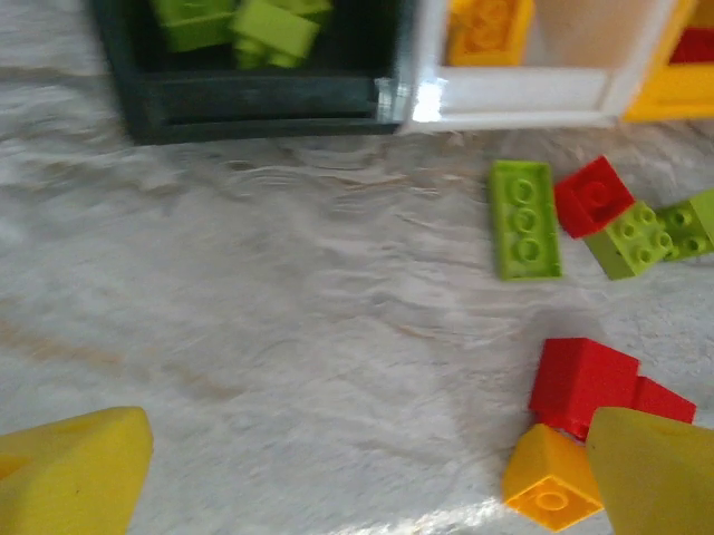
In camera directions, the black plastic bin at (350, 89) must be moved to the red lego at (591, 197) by 12.6 cm right, 4.0 cm down and 4.0 cm forward.
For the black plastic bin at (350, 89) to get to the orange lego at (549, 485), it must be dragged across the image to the right.
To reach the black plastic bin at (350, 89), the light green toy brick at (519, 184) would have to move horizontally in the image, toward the left.
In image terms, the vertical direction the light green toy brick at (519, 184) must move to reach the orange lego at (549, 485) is down.
